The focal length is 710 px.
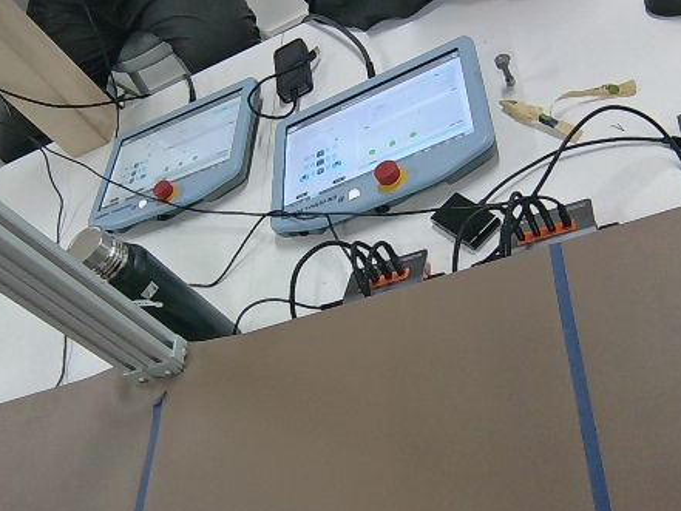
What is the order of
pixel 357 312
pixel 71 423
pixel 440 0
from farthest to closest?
pixel 440 0 → pixel 71 423 → pixel 357 312

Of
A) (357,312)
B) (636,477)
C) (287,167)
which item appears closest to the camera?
(636,477)

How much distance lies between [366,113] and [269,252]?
221 mm

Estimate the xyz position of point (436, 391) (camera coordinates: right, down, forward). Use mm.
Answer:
(75, 107, 557)

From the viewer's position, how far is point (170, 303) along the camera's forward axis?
74.6 cm

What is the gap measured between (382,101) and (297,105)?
18.9 centimetres

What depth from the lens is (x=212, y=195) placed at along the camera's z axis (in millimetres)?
1030

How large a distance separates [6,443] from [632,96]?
0.778 metres

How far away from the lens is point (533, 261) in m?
0.580

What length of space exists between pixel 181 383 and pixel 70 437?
0.477 ft

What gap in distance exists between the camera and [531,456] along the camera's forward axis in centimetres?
49.0

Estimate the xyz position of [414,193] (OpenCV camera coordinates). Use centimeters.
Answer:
(8.6, -7.1, 82.5)

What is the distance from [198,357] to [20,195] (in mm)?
852

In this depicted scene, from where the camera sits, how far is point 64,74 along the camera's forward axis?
1.270 m

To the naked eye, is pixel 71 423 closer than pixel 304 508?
No

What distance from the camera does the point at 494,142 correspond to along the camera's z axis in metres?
0.799

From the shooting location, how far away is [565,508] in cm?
45.9

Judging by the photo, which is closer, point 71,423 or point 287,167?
point 71,423

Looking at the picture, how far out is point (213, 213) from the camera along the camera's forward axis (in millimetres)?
1026

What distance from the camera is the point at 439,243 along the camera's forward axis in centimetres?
77.9

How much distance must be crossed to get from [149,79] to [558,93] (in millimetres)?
1115

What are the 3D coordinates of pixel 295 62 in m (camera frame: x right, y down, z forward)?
(-0.069, -0.298, 1.110)

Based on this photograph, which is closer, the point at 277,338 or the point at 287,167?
the point at 277,338
